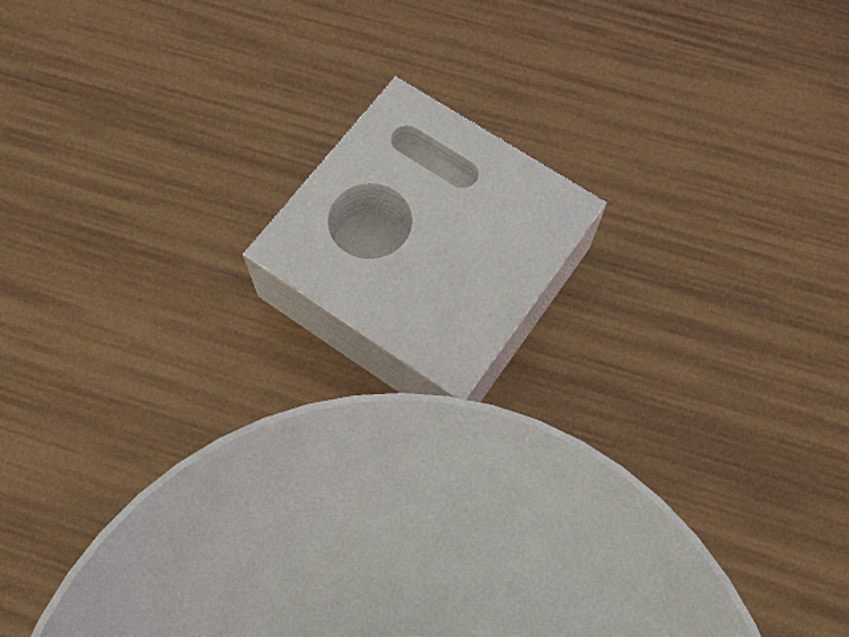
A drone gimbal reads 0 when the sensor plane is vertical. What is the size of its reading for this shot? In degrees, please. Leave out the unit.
68
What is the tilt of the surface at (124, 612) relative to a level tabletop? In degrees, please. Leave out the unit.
62
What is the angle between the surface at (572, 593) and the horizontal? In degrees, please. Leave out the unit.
50
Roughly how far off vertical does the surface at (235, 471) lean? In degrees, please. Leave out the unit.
20
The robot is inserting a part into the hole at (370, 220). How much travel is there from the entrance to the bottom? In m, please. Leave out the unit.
0.02
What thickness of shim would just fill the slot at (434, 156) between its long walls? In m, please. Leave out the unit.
0.01
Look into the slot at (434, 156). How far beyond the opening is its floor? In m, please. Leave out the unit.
0.01
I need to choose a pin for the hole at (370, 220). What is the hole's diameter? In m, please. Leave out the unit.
0.03
